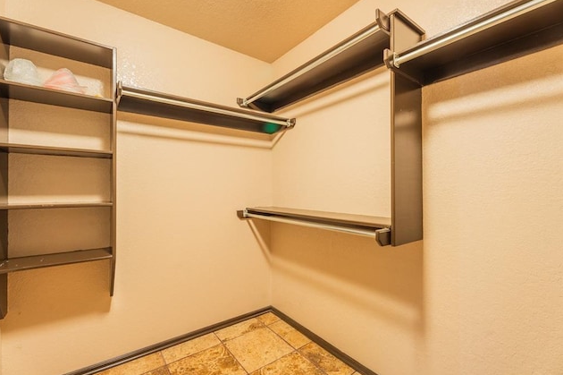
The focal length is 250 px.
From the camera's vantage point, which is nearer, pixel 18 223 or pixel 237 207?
pixel 18 223

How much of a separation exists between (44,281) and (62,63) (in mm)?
1199

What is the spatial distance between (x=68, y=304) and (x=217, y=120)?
4.72 feet

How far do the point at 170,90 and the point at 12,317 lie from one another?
59.8 inches

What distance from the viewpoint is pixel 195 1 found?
4.89 ft

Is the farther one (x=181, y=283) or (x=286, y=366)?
(x=181, y=283)

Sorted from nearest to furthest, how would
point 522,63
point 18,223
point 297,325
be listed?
1. point 522,63
2. point 18,223
3. point 297,325

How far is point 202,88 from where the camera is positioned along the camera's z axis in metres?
1.86

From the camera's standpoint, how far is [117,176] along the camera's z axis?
5.00 feet

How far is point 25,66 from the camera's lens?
1.18 metres

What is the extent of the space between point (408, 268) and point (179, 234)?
4.70 ft

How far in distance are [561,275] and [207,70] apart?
2175 mm

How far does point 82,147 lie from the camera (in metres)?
1.43

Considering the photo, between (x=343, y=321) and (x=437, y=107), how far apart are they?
1.31m

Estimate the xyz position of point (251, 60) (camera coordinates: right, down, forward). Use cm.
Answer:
(-25, -108, 212)

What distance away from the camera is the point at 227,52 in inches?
78.4

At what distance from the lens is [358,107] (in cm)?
146

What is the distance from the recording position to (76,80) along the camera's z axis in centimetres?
131

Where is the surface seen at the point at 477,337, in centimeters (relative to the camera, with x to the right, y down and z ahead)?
(80, 61, 102)

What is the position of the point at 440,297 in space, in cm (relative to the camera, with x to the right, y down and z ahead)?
(71, 50, 113)

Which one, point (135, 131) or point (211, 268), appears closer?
point (135, 131)

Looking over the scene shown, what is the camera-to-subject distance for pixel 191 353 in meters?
1.60

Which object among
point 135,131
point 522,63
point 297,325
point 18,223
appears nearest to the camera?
point 522,63
